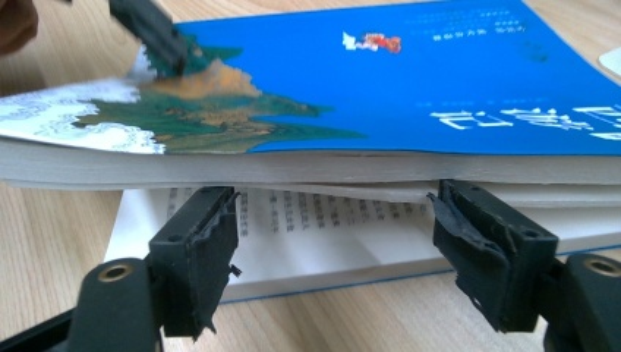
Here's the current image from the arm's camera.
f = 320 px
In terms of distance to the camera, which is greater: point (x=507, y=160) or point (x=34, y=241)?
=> point (x=34, y=241)
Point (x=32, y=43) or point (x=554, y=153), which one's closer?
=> point (x=554, y=153)
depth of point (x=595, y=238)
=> about 14.7 centimeters
